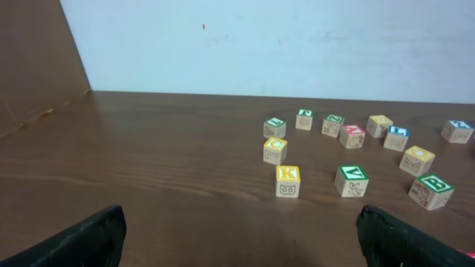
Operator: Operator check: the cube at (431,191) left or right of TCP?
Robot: right
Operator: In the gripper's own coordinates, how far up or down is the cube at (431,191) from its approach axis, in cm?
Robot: 11.7 down
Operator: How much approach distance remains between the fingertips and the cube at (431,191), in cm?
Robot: 15.8
